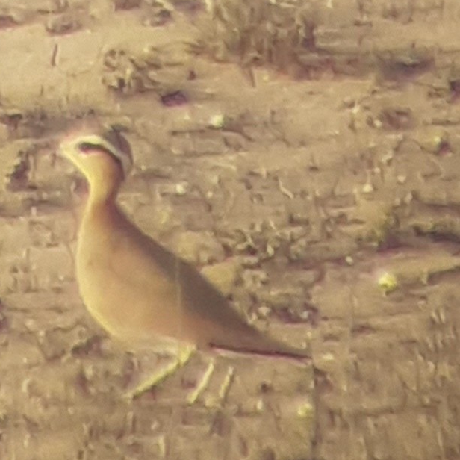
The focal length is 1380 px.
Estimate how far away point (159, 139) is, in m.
0.946
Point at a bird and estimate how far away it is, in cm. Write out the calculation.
Position in the image: (148, 272)
Edge pixels: (58, 148), (206, 350)
Size in the image = √((206 − 58)² + (350 − 148)²) = 250 px
Actual size ≈ 17.0 cm
Distance = focal length × actual size / size in the image = 1380 × 17.0 / 250 = 93.8 cm
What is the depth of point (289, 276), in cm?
93.7
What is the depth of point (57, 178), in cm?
95.0
